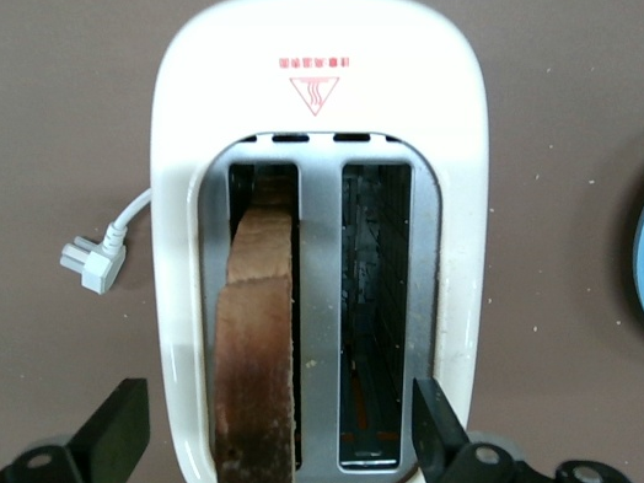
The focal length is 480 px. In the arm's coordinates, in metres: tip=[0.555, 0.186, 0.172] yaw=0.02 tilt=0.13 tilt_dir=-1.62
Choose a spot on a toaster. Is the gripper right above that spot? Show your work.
Toaster: pixel (320, 70)
Where the gripper would land: (286, 351)
Gap right in the picture ≈ 0.014 m
Gap up in the picture ≈ 0.107 m
Picture right, in the arm's axes = (cos(yaw), sin(yaw)) = (cos(0.02), sin(0.02)) = (1.000, 0.020)
Picture up, in the arm's axes = (-sin(yaw), cos(yaw)) = (-0.020, 1.000)
Move = gap right × picture right + gap up × picture up = 0.014 × (1.000, 0.020) + 0.107 × (-0.020, 1.000) = (0.012, 0.107) m
Goal = tip + move = (0.555, 0.186) + (0.012, 0.107) = (0.567, 0.293) m
Distance to move = √(0.012² + 0.107²) = 0.108 m
Lined up (within 0.02 m)? 0.108 ≥ 0.02, so no
